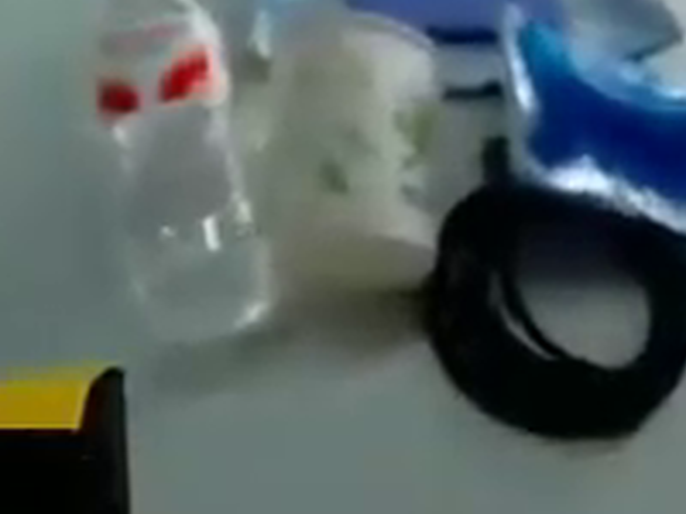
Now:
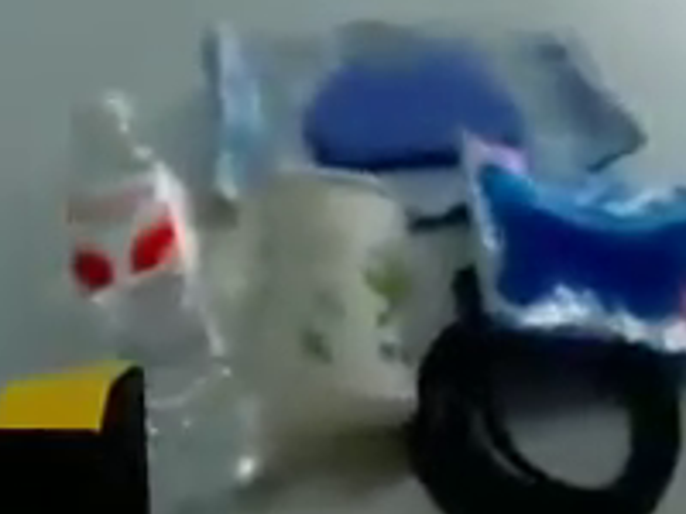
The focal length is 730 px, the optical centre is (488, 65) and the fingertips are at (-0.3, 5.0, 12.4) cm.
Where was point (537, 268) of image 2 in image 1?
[568, 134]
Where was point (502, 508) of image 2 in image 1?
[514, 381]
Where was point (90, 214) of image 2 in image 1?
[122, 47]
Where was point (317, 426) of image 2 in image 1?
[330, 276]
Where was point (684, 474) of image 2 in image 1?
out of view
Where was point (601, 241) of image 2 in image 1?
[634, 119]
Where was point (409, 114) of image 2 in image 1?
out of view
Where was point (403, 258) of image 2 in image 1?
[433, 109]
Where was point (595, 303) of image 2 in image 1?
[622, 178]
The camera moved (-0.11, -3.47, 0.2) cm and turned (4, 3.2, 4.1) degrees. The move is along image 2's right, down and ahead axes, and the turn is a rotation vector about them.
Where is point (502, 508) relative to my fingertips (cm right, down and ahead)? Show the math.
Same point in image 1: (514, 381)
Lens distortion: too large to triangulate
Depth ~ 22.6 cm
Right of the camera ~ 0.5 cm
Down from the camera ~ 15.8 cm
Offset = (right, down, depth) - fingertips = (0.5, 15.8, 22.6) - (-0.3, 5.0, 12.4) = (0.8, 10.8, 10.2) cm
Between the fingers? no
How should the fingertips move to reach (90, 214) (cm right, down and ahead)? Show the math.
Same point in image 1: (122, 47)
Lens distortion: too large to triangulate
Depth ~ 23.5 cm
Right of the camera ~ -14.6 cm
Down from the camera ~ 5.5 cm
Offset = (right, down, depth) - fingertips = (-14.6, 5.5, 23.5) - (-0.3, 5.0, 12.4) = (-14.3, 0.5, 11.1) cm
Between the fingers? no
